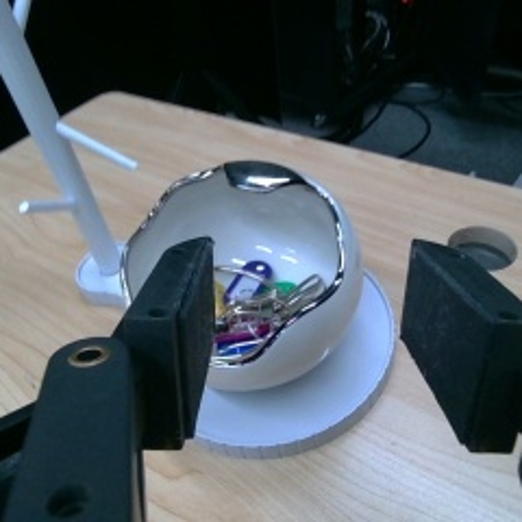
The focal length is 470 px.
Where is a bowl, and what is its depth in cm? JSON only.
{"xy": [272, 220], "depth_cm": 31.5}
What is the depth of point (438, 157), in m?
1.578
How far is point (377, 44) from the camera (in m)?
1.799
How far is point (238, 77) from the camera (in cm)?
168.5
